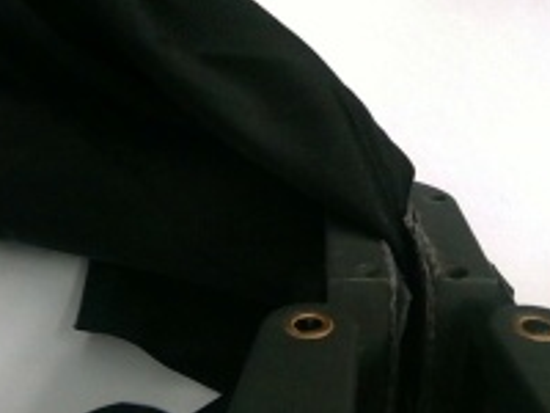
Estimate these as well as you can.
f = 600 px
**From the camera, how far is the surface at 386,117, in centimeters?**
About 19.1 centimeters from the camera.

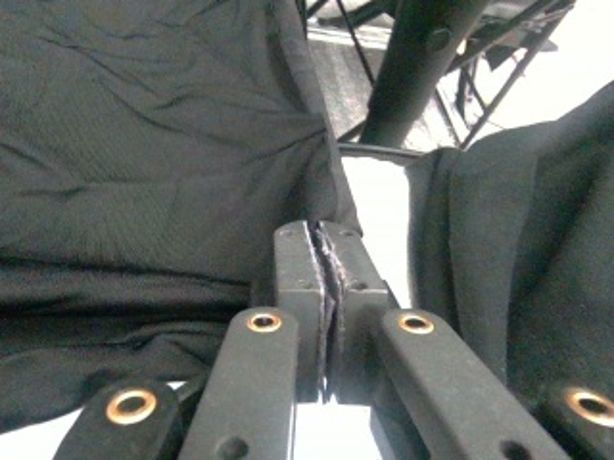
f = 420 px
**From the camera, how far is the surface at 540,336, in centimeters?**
About 20.7 centimeters from the camera.

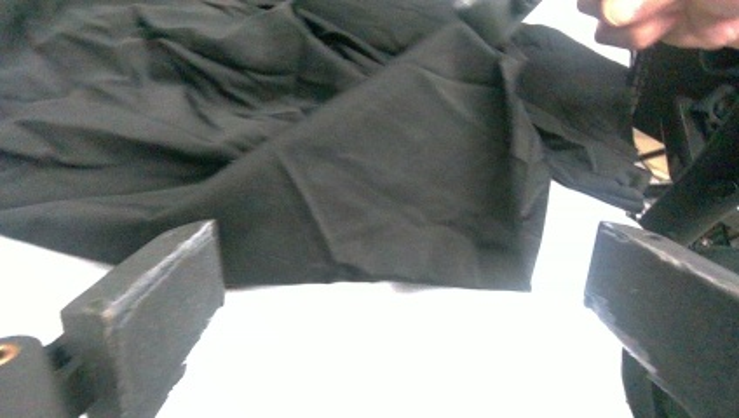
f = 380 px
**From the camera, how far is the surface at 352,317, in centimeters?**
About 14.0 centimeters from the camera.

